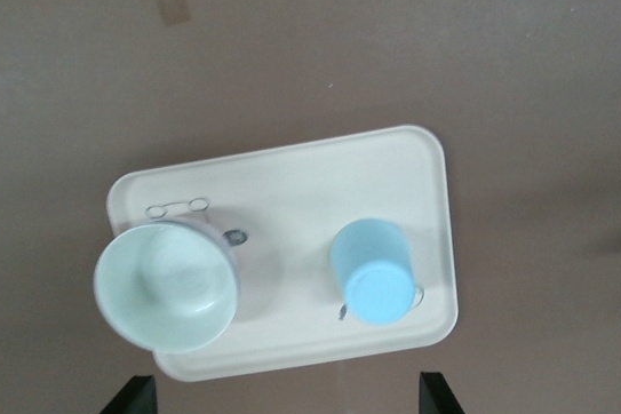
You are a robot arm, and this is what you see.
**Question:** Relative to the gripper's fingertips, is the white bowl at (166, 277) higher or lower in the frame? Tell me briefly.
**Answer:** The white bowl at (166, 277) is higher in the frame.

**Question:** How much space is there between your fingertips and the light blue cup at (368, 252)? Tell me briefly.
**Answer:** Something like 20.3 centimetres.

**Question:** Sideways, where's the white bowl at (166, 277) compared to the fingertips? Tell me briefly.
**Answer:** Should be 13.1 centimetres to the left.

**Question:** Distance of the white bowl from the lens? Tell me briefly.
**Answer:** Roughly 41.1 centimetres.

